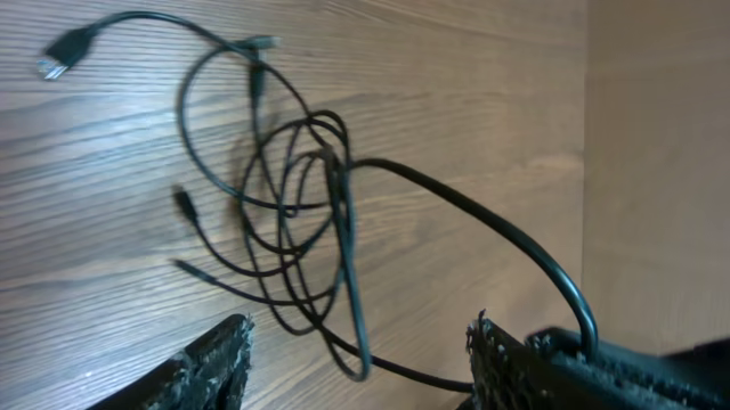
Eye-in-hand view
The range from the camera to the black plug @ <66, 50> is 25 cm.
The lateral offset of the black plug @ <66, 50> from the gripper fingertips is 20 cm left.
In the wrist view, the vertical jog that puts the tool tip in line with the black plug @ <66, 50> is 6 cm up.
